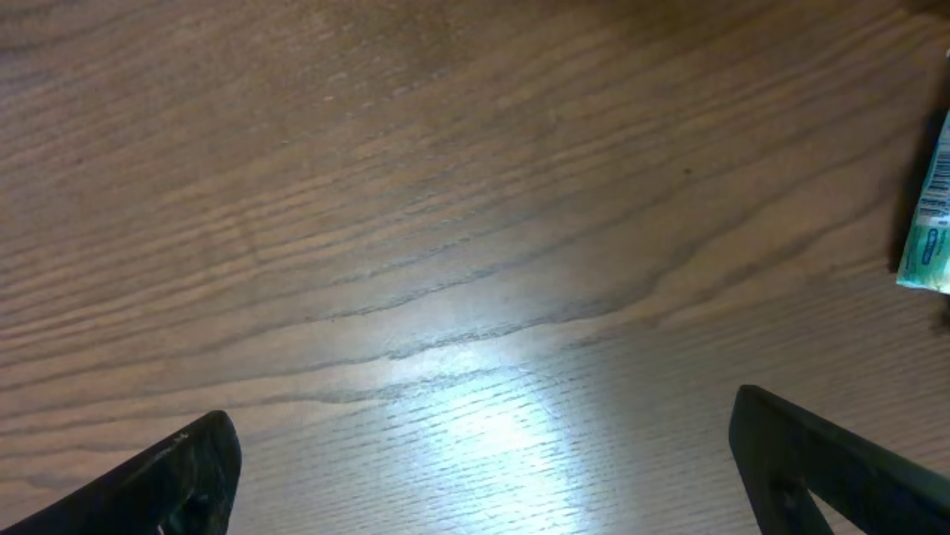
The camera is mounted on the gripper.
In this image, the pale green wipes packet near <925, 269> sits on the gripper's right.
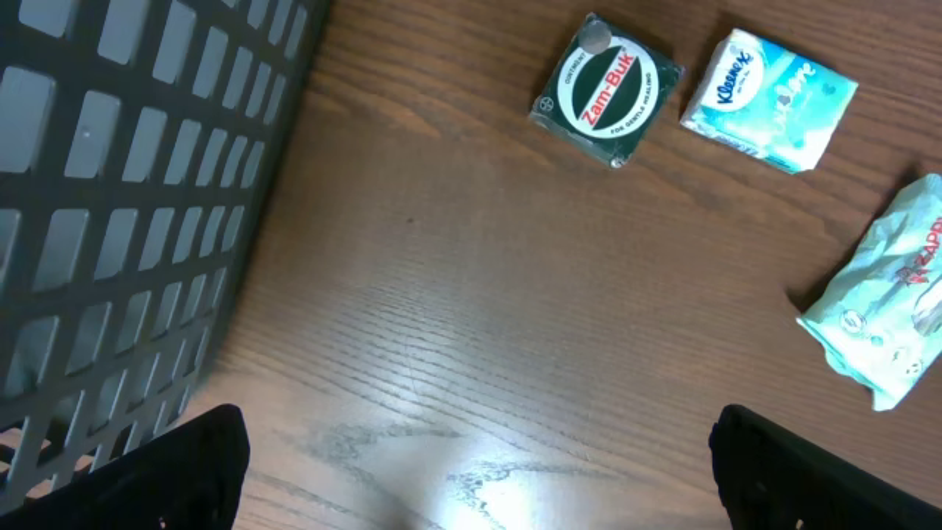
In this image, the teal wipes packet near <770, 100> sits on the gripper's right.
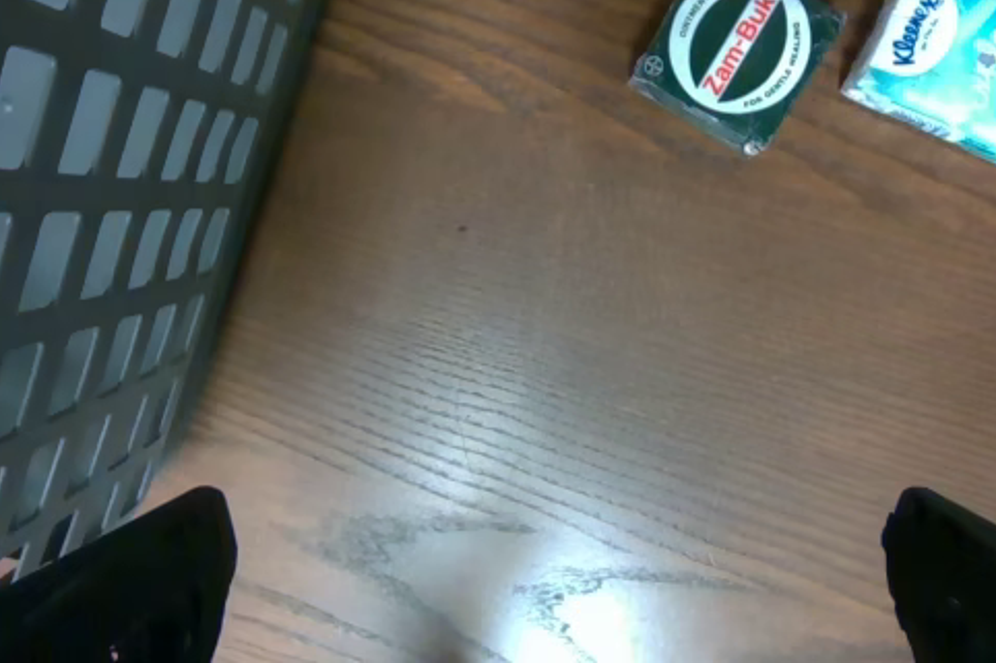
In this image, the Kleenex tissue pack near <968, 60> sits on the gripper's right.
